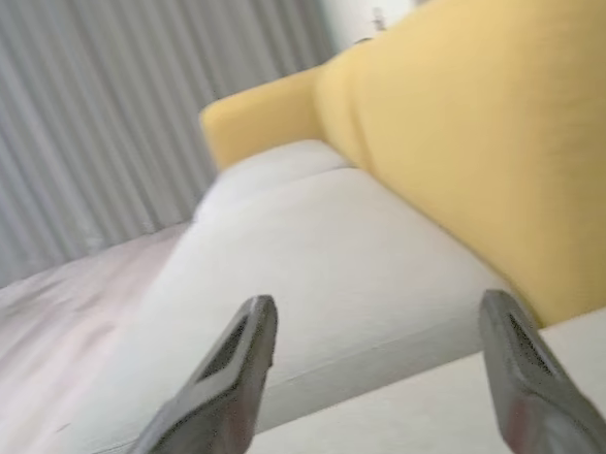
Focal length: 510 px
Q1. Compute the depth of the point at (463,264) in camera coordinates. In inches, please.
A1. ~24.8 inches

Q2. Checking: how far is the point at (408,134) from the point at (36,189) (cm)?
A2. ~328.3 centimetres

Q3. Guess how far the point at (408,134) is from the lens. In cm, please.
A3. ~96.4 centimetres

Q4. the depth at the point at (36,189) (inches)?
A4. ~142.5 inches

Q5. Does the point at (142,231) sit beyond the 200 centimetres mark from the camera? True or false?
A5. true

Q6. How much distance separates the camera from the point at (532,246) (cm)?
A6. ~54.5 centimetres

